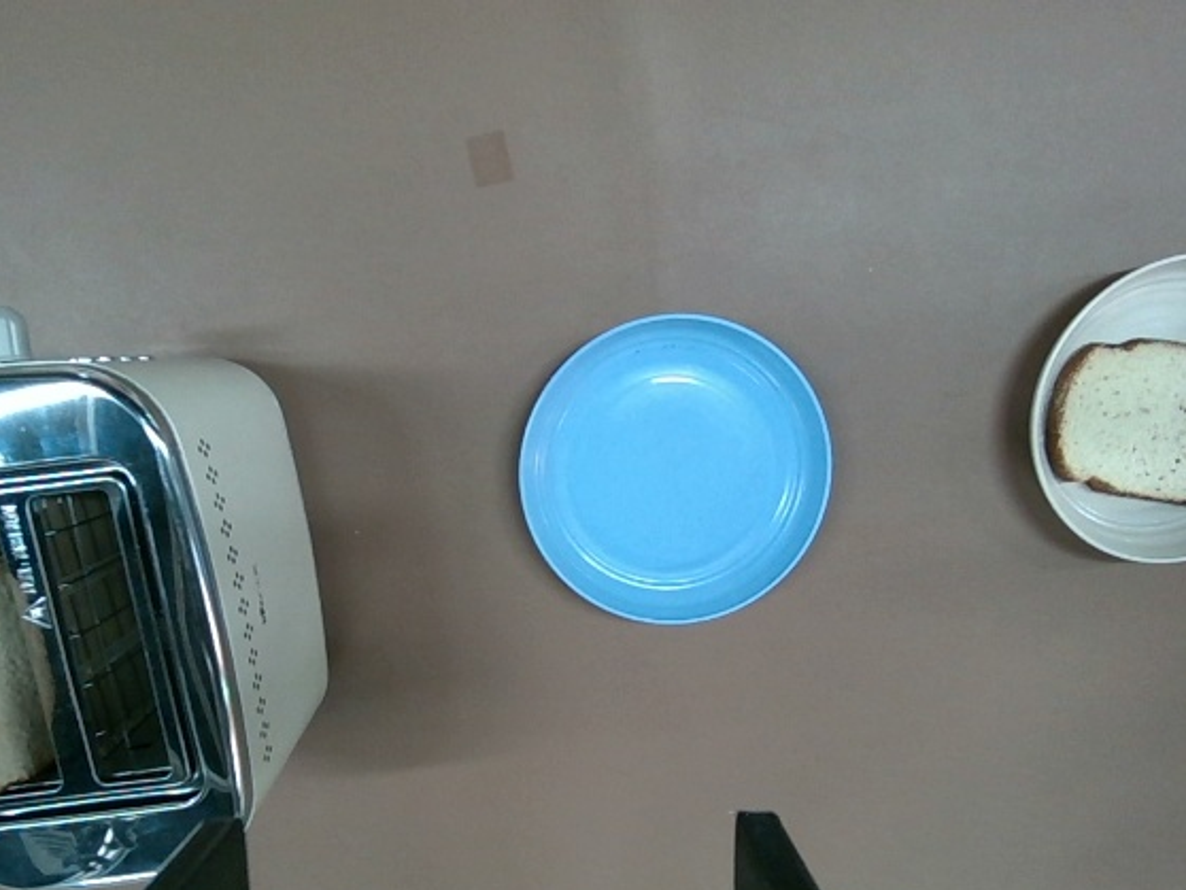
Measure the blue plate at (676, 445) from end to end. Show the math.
True size ≈ 20.0 cm
Edge pixels: (674, 315), (674, 623)
Size in the image = 623 - 315 = 308 px
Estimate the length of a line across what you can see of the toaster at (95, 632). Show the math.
True size ≈ 24.6 cm
Edge pixels: (58, 361), (130, 879)
Size in the image = √((130 - 58)² + (879 - 361)²) = 523 px
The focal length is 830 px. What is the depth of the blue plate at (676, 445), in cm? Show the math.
Depth = focal length · true size / size in the image = 830 · 20.0 / 308 = 53.9 cm
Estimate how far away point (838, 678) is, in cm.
58.0
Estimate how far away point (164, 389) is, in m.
0.377
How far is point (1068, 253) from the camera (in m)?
0.526
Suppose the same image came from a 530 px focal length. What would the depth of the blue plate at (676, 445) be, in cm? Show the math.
Depth = focal length · true size / size in the image = 530 · 20.0 / 308 = 34.4 cm
